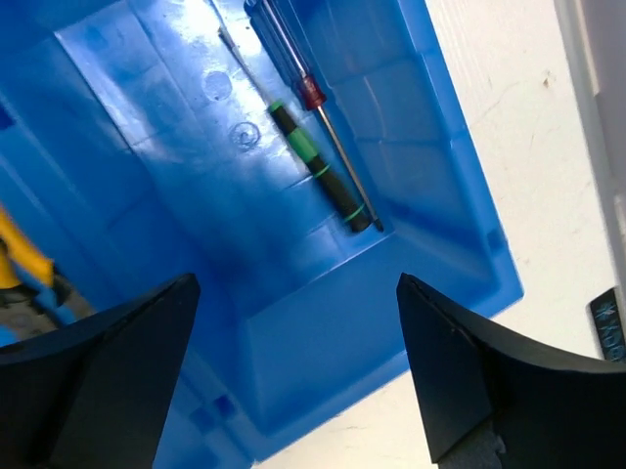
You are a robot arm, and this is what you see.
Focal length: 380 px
Poking the black-handled screwdriver at (318, 166) so it drifts away from the black label at (608, 323): left or right side, as the camera sees it?
Right
Moving straight at a fixed speed, which of the black label at (608, 323) or the black-handled screwdriver at (318, 166) would take the camera fewer seconds to touch?
The black-handled screwdriver
Which of the gripper's sides, left or right, faces the black label at (608, 323) from the wrist camera's view?
Right
